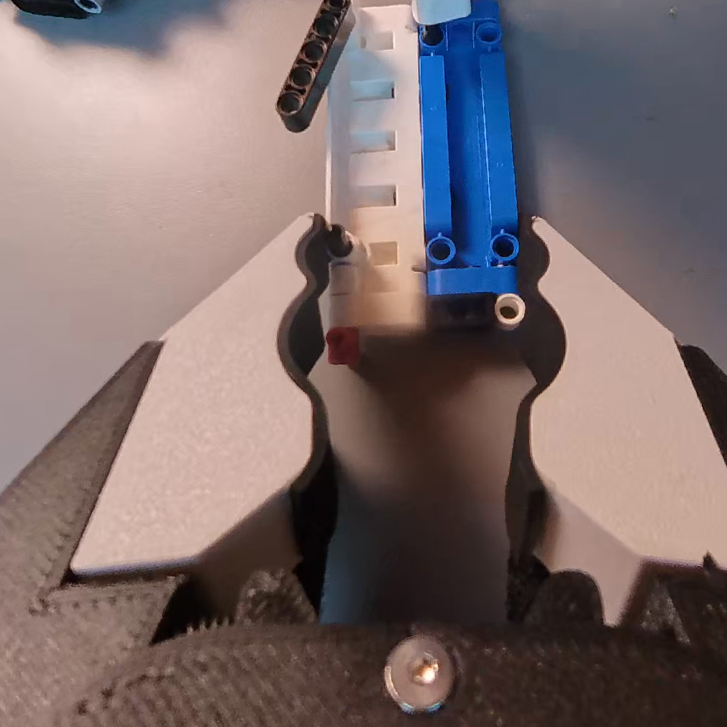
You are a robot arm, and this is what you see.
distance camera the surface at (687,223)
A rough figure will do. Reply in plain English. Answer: The depth is 6 in.
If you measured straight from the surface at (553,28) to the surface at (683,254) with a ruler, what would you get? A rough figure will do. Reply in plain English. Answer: ~3 in
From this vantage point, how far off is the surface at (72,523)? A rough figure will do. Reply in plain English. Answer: I'd estimate 3 in.
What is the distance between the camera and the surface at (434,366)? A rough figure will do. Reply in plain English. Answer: The surface at (434,366) sits about 6 in away.
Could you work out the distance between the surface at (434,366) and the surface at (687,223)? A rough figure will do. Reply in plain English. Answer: Somewhere around 3 in.
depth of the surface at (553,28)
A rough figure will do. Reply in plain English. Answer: The depth is 6 in.
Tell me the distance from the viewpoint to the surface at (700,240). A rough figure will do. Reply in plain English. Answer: It's about 5 in away.
